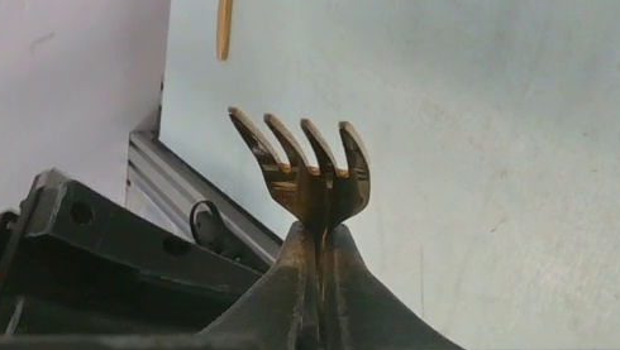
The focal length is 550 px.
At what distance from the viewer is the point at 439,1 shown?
0.348 meters

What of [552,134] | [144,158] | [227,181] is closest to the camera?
[552,134]

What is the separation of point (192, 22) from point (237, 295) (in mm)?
469

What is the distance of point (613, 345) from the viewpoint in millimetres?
286

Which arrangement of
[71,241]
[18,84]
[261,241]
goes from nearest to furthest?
1. [71,241]
2. [261,241]
3. [18,84]

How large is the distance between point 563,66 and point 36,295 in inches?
10.64

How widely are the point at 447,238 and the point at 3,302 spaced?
273 millimetres

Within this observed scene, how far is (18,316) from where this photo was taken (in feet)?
0.508

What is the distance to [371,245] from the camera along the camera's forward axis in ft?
1.379

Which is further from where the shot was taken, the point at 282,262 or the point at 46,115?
the point at 46,115

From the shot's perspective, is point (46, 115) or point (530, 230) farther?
point (46, 115)

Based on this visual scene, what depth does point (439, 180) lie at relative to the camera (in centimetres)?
36.3

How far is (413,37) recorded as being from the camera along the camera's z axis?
0.368 meters

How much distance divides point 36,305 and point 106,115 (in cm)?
60.7

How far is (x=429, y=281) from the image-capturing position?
1.244 feet

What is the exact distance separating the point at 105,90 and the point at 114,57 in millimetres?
44

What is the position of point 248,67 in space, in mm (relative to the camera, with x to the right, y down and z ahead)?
(-58, -103, 523)

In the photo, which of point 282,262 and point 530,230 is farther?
point 530,230

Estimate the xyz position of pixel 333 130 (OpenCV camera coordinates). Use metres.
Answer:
(0.019, -0.035, 0.439)

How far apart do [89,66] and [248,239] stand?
0.327m

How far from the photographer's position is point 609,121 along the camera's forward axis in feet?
0.903

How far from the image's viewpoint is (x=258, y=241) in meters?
0.533

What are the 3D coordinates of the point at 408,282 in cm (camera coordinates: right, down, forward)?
(7.1, 7.8, 39.5)
